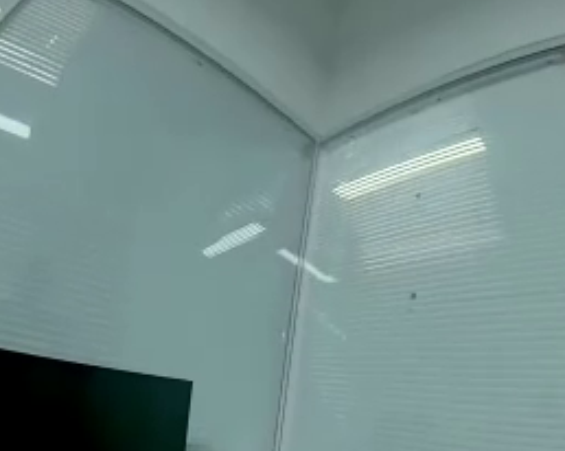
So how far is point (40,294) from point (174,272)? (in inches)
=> 14.5 in
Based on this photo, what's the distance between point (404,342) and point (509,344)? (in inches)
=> 11.6 in
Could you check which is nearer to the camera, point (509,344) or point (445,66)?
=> point (509,344)
